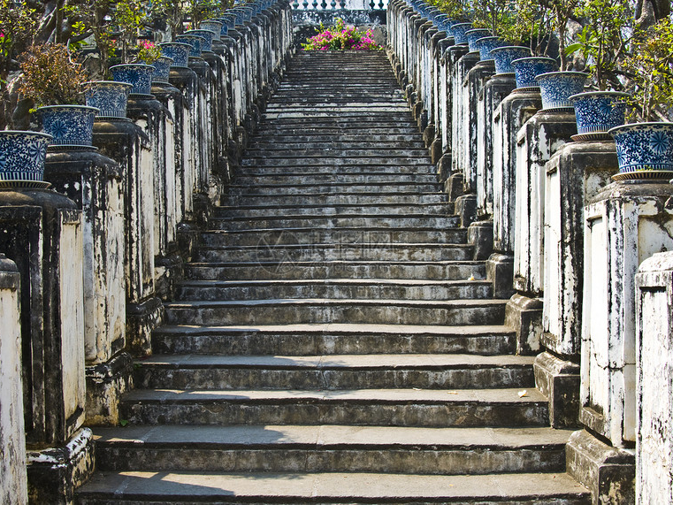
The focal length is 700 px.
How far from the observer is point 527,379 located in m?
5.09

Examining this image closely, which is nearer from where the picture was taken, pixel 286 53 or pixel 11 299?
pixel 11 299

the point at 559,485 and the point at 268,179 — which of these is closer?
the point at 559,485

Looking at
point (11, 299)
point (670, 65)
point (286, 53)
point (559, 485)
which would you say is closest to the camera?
point (11, 299)

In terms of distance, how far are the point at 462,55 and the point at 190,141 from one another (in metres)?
3.45

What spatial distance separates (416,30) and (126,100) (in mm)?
8088

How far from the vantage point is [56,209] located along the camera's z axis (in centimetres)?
393

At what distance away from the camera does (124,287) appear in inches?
202

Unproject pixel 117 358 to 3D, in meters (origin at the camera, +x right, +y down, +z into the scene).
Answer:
(-1.54, 0.75, 4.88)

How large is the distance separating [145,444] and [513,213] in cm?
350

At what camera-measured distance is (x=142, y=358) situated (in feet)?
17.7

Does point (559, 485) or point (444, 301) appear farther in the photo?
point (444, 301)

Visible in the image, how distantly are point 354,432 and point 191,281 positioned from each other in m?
2.61

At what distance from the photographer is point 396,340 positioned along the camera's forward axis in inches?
215

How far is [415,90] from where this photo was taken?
11820 millimetres

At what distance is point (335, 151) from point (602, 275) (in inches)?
233

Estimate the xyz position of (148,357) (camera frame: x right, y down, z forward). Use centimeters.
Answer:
(-147, 82, 542)

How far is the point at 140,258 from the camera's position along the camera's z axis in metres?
5.38

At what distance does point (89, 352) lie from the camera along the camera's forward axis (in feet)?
15.2

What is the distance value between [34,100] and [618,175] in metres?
5.61

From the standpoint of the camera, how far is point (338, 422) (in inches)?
189

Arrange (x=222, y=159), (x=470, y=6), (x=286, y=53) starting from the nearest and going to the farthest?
(x=222, y=159) < (x=470, y=6) < (x=286, y=53)

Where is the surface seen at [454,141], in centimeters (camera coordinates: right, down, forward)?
(138, -129, 819)
